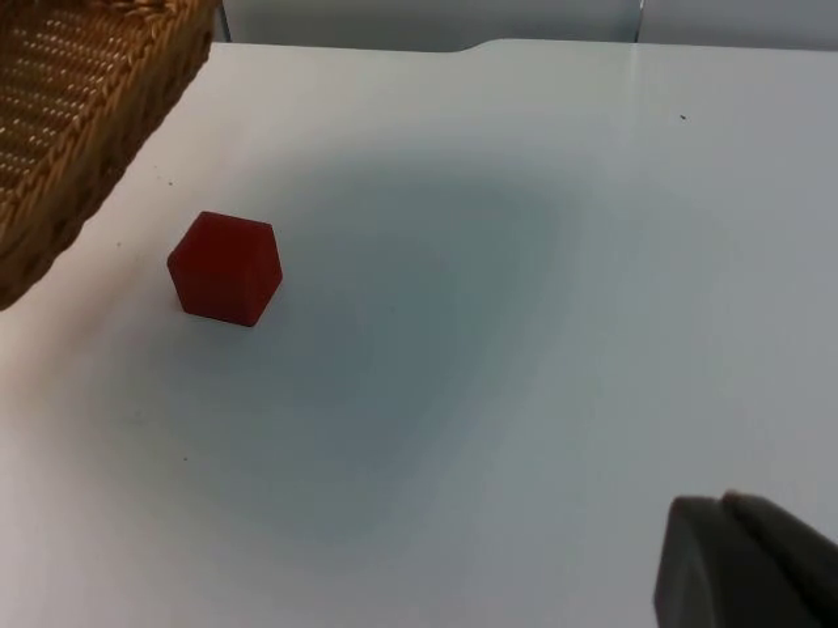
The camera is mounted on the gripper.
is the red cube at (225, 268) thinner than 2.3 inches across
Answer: no
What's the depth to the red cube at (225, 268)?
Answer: About 48.5 centimeters from the camera.
